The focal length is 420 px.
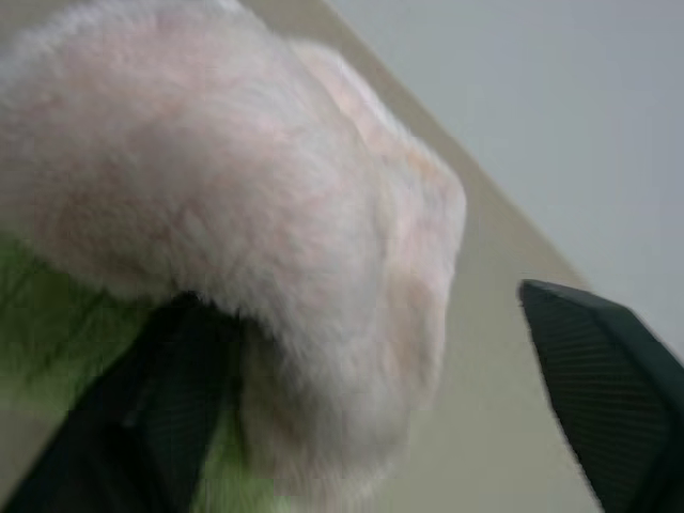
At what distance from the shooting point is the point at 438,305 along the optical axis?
11.7 centimetres

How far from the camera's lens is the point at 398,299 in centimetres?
10.3

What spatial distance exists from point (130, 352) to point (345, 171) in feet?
0.142

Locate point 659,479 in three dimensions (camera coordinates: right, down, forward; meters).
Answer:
(0.047, 0.032, 0.061)

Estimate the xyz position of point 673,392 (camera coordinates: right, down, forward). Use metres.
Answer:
(0.048, 0.019, 0.060)

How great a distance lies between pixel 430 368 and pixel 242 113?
0.236 ft

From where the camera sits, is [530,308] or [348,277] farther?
[530,308]

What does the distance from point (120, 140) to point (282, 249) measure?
2.8 cm

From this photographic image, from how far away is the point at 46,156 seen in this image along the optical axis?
6.0cm

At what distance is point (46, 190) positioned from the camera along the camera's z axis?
0.203ft

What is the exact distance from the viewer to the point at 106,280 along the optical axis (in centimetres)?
6.9

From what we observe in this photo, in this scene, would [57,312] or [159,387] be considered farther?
[57,312]

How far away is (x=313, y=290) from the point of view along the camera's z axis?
0.204 feet

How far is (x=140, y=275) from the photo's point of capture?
6.7 centimetres

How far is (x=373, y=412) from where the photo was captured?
79 mm

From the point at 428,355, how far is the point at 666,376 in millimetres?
48

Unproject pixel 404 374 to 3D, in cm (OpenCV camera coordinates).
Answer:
(1.4, 2.5, 9.1)

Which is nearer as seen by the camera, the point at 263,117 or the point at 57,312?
the point at 263,117

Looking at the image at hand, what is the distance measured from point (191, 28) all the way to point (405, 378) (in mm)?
77

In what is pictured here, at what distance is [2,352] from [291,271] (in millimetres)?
64

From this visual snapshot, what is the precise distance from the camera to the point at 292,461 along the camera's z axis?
0.084 metres
